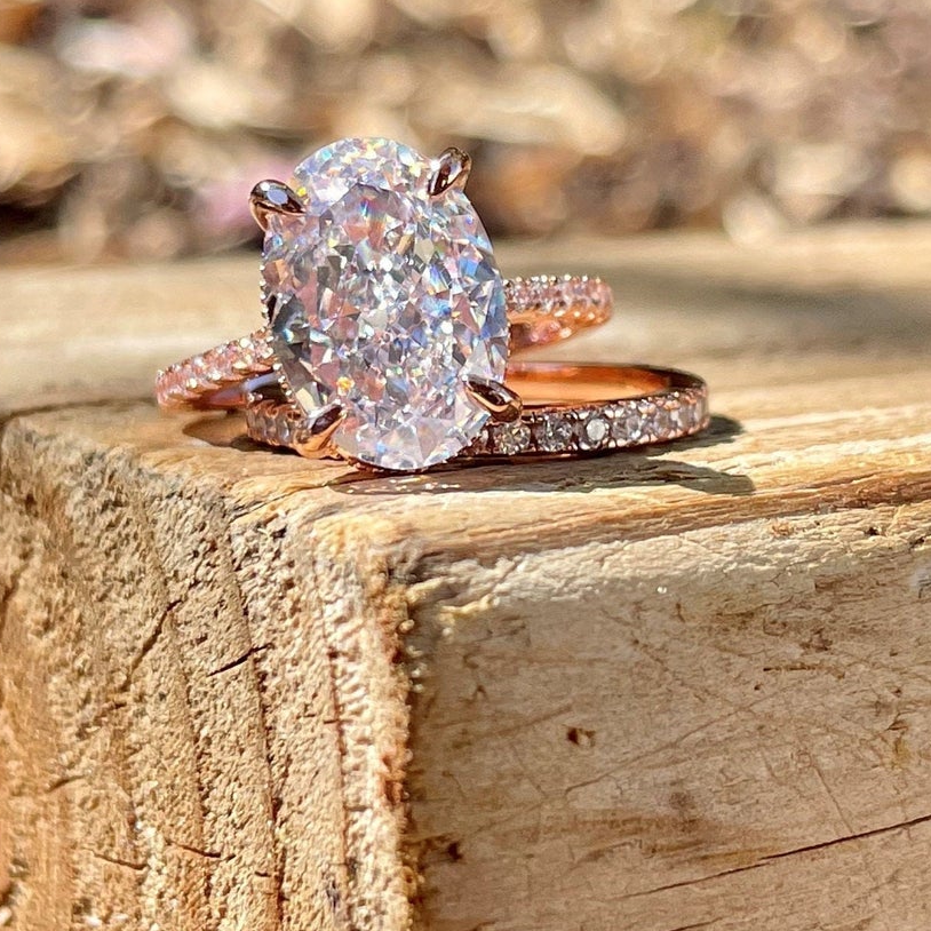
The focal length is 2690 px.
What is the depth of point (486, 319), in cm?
10.7
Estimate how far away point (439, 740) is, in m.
0.088
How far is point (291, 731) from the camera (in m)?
0.091
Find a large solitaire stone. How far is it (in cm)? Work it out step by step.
Location: (386, 303)
Edge pixels: (347, 141), (419, 468)
Size in the image = √((419 - 347)² + (468 - 141)²) = 335 px
Real size ≈ 1.3 cm
Distance from the camera = focal length × real size / size in the image = 2690 × 1.3 / 335 = 10.4 cm
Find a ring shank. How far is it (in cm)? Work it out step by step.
Location: (547, 412)
Edge pixels: (246, 428), (708, 402)
Size in the image = √((708 - 246)² + (428 - 402)²) = 463 px
Real size ≈ 1.8 cm
Distance from the camera = focal length × real size / size in the image = 2690 × 1.8 / 463 = 10.5 cm
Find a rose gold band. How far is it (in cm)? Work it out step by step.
Location: (257, 364)
Edge pixels: (154, 390), (611, 297)
Size in the image = √((611 - 154)² + (390 - 297)²) = 466 px
Real size ≈ 2.0 cm
Distance from the camera = focal length × real size / size in the image = 2690 × 2.0 / 466 = 11.5 cm
